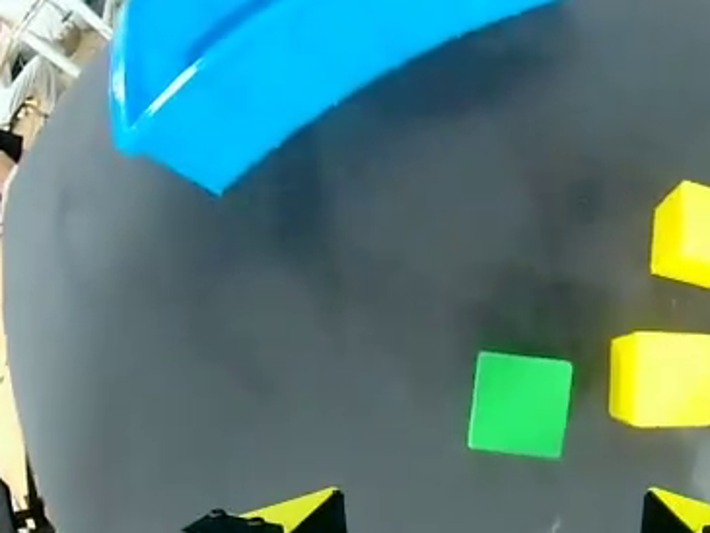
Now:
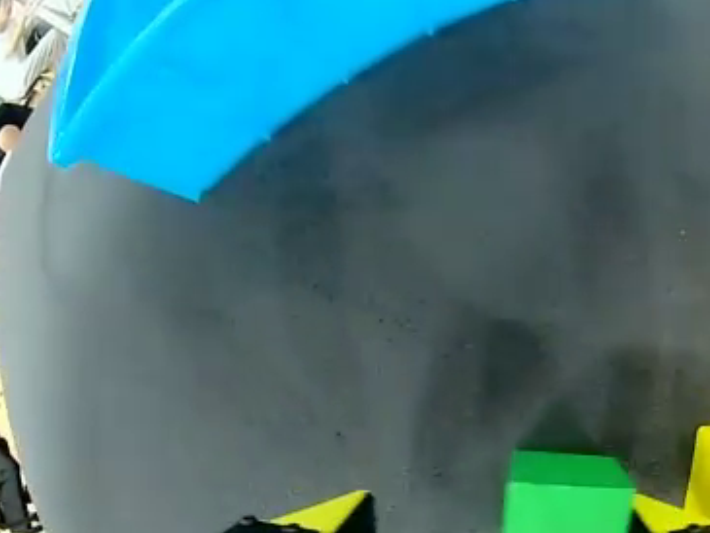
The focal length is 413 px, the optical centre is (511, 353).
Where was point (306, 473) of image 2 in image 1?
[305, 401]
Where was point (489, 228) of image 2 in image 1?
[443, 204]
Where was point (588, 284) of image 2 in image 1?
[515, 239]
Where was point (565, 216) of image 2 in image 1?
[497, 193]
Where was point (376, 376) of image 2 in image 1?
[362, 315]
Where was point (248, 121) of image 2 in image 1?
[261, 134]
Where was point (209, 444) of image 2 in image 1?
[223, 390]
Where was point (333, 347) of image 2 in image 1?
[329, 297]
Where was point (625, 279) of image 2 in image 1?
[543, 233]
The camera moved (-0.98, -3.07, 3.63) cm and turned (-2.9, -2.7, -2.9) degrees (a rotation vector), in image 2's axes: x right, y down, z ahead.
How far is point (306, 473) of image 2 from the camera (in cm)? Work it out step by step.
Match in image 1: (305, 401)
Lens distortion: too large to triangulate
Estimated depth ≈ 11.4 cm
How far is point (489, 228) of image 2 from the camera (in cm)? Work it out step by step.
Match in image 1: (443, 204)
Lens distortion: too large to triangulate
Estimated depth ≈ 10.9 cm
